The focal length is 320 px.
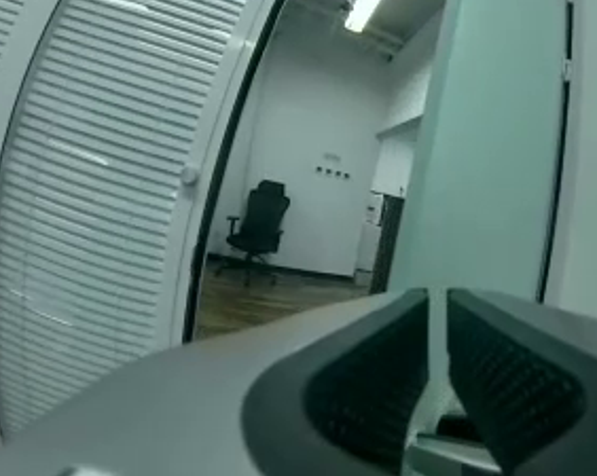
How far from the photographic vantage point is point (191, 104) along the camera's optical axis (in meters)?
0.55

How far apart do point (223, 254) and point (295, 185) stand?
107.6cm

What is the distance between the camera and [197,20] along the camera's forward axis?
20.63 inches

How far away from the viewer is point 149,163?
56.6cm

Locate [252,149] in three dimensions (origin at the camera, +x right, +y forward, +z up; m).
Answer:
(-0.538, 3.683, 0.960)

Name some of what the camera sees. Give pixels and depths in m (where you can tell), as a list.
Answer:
- office chair (255, 221): 3.463 m
- tall pale slab (494, 22)

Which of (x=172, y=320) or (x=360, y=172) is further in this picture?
(x=360, y=172)

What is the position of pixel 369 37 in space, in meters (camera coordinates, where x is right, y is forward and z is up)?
(0.718, 3.409, 2.457)

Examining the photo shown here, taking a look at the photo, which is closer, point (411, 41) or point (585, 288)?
point (585, 288)

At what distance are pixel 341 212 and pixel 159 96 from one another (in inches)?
134.91

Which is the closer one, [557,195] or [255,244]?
[557,195]

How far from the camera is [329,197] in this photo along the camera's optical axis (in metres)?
3.85

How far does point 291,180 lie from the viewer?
3.77m

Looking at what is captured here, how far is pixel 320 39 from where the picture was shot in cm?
354.3

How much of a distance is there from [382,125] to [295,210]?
1.48m

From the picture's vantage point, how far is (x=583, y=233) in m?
0.66

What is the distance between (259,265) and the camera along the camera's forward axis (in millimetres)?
3616

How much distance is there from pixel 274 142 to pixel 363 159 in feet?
3.52
